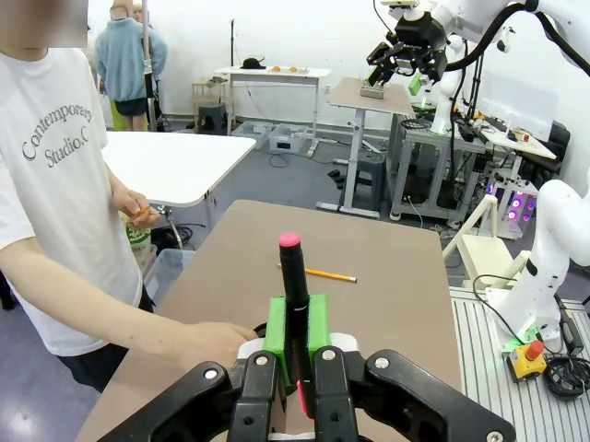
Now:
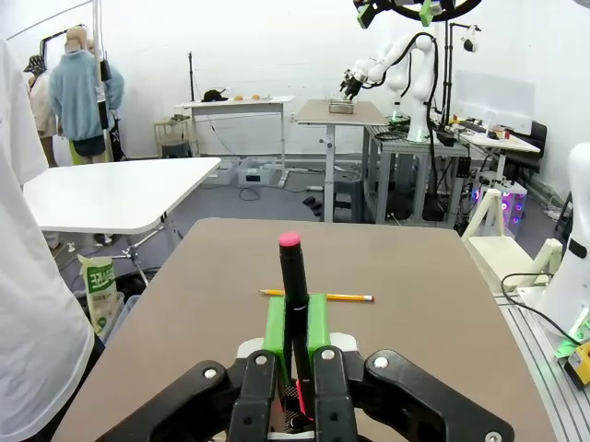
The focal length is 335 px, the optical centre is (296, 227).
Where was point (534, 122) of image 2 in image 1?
[558, 127]
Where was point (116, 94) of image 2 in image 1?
[160, 61]
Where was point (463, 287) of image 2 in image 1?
[427, 282]
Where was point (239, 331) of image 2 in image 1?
[259, 292]
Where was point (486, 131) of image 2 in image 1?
[506, 130]
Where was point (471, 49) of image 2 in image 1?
[503, 49]
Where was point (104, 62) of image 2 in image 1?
[152, 36]
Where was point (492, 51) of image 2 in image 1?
[528, 49]
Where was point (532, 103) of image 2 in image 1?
[553, 112]
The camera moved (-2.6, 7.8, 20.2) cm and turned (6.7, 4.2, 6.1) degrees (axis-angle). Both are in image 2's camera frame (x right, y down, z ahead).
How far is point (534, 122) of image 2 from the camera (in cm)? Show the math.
In image 1: (558, 127)
Lens distortion: too large to triangulate
Estimated depth ≈ 265.3 cm
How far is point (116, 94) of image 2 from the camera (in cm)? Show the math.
In image 1: (160, 61)
Lens distortion: too large to triangulate
Estimated depth ≈ 212.0 cm
